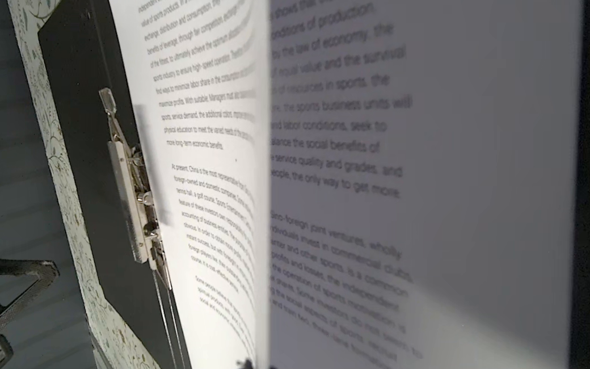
[request] Estimate depth: the point at <474, 14>. Use centimetres. Number only.
[reply] 8.0
[request] How far is the point at <203, 139> located from the point at <512, 244> in centimetres? Number only.
[reply] 12.9
[request] Okay, the point at <190, 29> versus the point at <379, 181>: which one's closer to the camera?
[reply] point at <379, 181>
